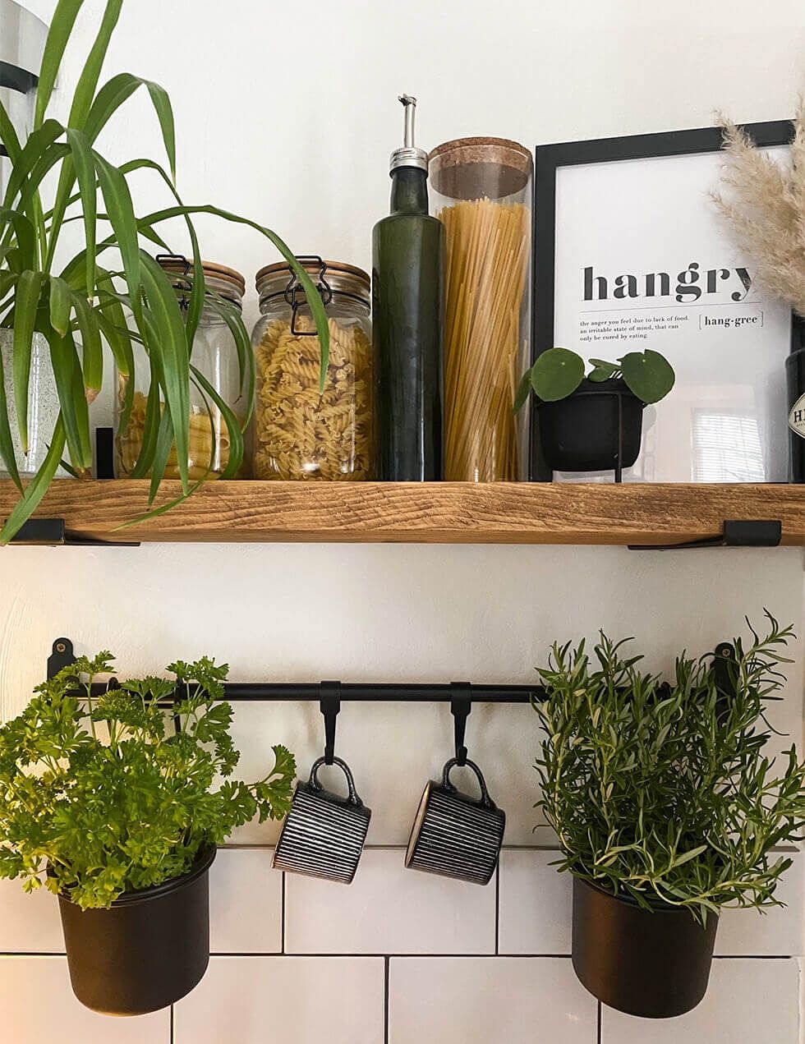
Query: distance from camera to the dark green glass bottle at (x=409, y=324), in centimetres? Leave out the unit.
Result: 94.1
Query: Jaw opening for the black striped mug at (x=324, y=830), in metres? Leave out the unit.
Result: 0.075
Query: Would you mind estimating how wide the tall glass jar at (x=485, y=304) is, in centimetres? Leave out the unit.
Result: 7.3
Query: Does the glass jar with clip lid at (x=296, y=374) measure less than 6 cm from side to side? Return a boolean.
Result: False
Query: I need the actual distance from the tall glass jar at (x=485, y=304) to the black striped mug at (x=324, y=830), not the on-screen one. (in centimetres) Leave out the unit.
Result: 49.4
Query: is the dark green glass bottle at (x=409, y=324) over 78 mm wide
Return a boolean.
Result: False
